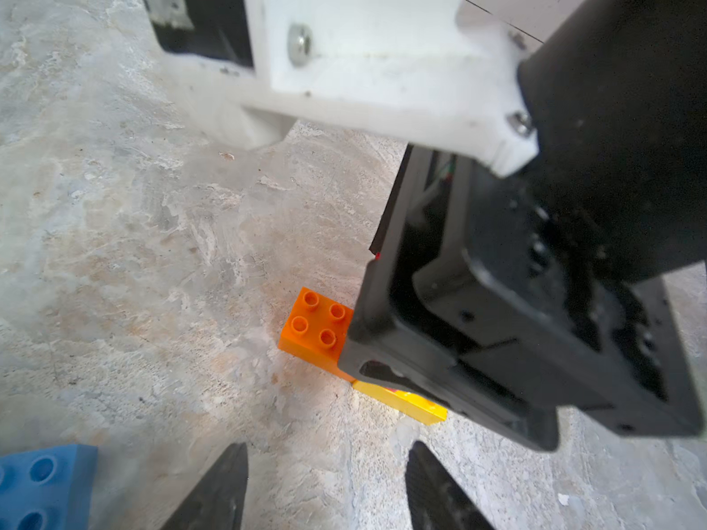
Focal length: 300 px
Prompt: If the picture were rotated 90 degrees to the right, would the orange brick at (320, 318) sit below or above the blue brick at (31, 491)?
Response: below

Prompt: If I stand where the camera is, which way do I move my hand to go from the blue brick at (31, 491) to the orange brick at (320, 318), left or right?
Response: right

